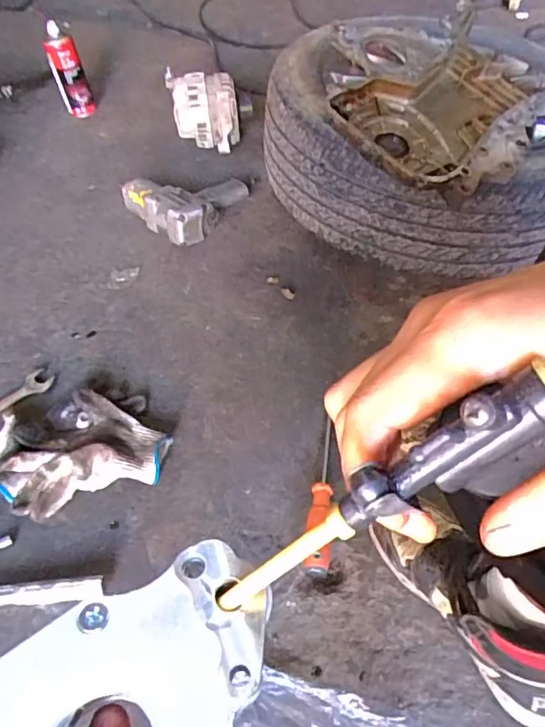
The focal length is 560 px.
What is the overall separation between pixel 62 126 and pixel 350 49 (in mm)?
707

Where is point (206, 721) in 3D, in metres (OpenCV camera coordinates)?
(-0.023, 0.122, 0.191)

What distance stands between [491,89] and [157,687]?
0.959 metres

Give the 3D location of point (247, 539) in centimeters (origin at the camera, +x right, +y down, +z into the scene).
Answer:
(-3.1, 21.5, 68.4)

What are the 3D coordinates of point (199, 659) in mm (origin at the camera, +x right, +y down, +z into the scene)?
(-27, 108, 203)

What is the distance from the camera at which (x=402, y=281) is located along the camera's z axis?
1.009 metres

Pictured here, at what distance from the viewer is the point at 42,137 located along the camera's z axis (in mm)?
1199

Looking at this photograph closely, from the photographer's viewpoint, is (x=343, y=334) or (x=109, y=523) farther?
(x=343, y=334)

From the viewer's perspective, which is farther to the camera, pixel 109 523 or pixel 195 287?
pixel 195 287

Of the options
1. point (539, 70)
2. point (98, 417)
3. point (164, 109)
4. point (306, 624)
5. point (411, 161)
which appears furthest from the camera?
point (164, 109)

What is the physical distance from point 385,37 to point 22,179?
2.340ft

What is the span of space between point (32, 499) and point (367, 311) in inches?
23.34

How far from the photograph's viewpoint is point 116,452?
661 millimetres

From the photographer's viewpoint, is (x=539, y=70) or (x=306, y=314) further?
(x=539, y=70)

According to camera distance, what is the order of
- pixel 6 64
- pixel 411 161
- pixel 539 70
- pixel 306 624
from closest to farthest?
pixel 306 624, pixel 411 161, pixel 539 70, pixel 6 64

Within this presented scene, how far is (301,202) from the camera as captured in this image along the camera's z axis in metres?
0.954

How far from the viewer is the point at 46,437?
69.4 centimetres

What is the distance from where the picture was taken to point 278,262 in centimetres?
96.9

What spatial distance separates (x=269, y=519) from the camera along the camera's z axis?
0.701 metres

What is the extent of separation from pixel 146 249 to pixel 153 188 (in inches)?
4.27

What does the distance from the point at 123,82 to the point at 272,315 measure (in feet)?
2.944

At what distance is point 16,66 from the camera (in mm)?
1337

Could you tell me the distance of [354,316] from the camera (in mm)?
943
